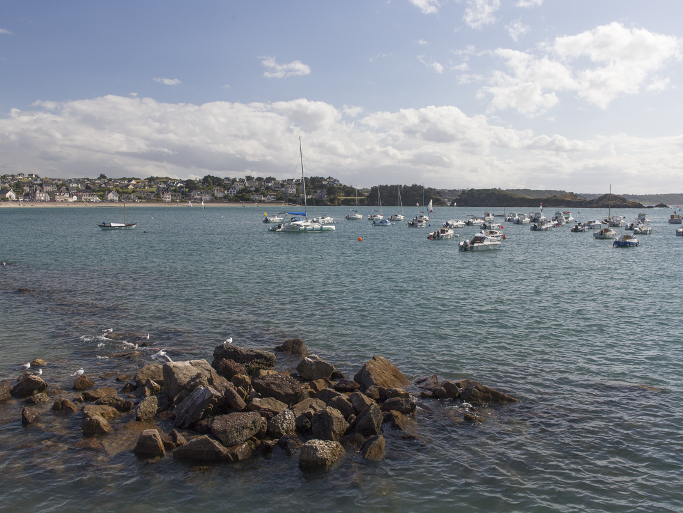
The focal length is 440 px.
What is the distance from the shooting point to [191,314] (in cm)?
2442

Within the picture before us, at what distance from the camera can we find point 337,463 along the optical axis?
35.5ft

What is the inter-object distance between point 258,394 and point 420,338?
9553 millimetres

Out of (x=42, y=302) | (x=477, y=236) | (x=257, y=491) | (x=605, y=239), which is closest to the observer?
(x=257, y=491)

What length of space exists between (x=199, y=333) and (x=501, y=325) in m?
15.4

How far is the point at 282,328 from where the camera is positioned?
22306mm

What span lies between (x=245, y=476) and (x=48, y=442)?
5490 millimetres

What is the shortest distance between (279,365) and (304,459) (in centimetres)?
688

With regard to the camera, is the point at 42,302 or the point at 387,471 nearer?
the point at 387,471

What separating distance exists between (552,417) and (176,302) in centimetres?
2174

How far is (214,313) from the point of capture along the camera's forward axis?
81.0 feet

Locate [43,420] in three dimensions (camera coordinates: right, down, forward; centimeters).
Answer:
(-855, 471, 1242)

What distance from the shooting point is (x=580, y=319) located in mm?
24906

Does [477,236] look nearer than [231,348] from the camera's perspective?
No

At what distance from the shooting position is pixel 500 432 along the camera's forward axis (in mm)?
12485

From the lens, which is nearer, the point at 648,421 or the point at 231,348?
the point at 648,421

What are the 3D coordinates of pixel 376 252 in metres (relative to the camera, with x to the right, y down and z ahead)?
(4.52, -0.44, 57.95)

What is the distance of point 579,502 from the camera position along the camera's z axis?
32.3 feet

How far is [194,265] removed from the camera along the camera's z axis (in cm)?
4338

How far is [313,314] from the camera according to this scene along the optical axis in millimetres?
24930

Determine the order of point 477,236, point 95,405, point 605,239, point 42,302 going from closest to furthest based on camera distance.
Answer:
point 95,405 < point 42,302 < point 477,236 < point 605,239

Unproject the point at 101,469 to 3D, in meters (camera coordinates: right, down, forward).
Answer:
(-5.65, 5.03, 10.25)

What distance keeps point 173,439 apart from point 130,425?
1.83 metres
